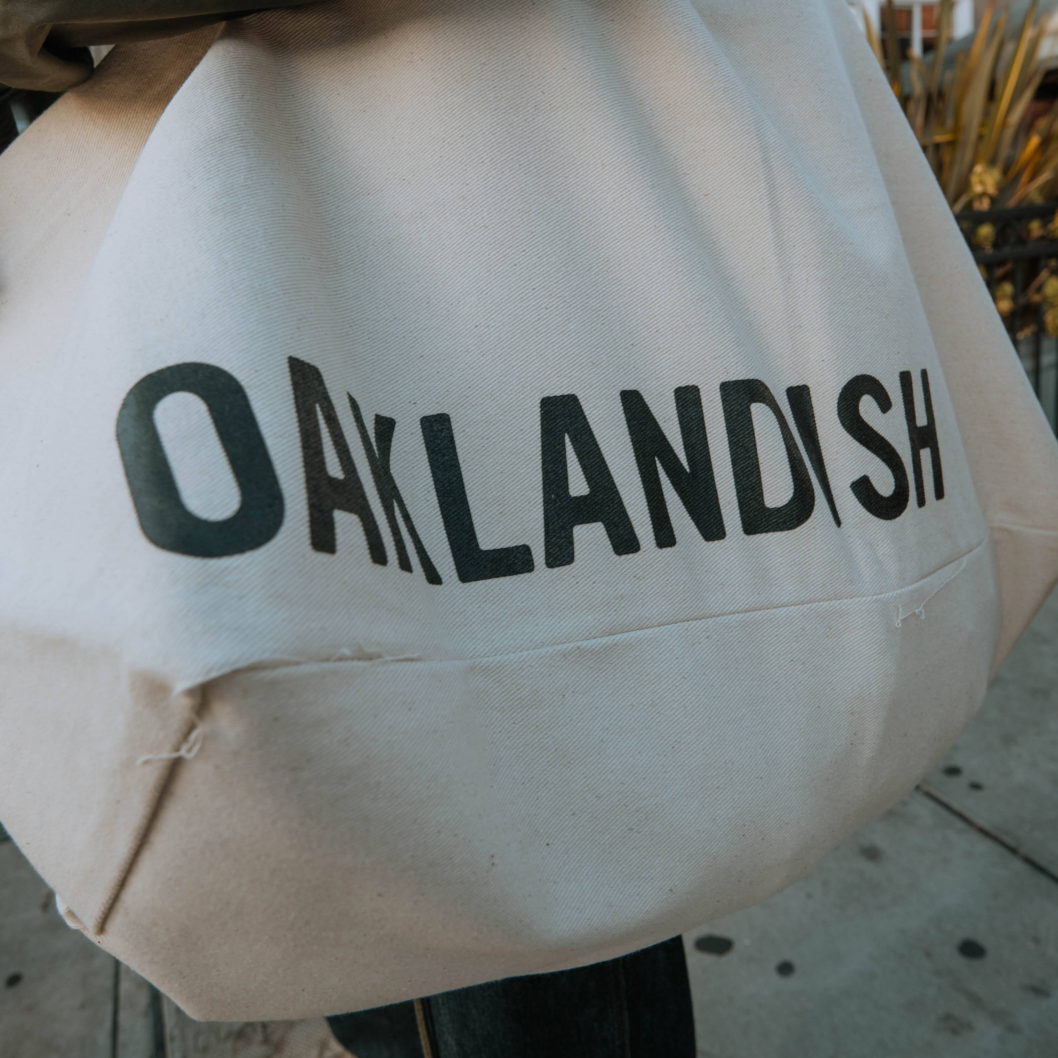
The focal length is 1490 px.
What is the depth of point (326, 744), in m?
0.54
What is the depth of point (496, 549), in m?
0.60
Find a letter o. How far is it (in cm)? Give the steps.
Position in the image: (162, 481)
Edge pixels: (160, 372), (236, 553)
Span in the image = √((236 − 160)² + (553 − 372)²) = 196 px
Real span ≈ 7.1 cm
Distance from the camera = focal length × real span / span in the image = 1490 × 7.1 / 196 = 54.0 cm
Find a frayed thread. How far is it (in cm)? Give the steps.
Position in the image: (923, 605)
Edge pixels: (896, 626), (966, 562)
Span in the image = √((966 − 896)² + (626 − 562)²) = 95 px
Real span ≈ 4.3 cm
Distance from the camera = focal length × real span / span in the image = 1490 × 4.3 / 95 = 67.4 cm
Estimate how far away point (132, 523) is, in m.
0.53
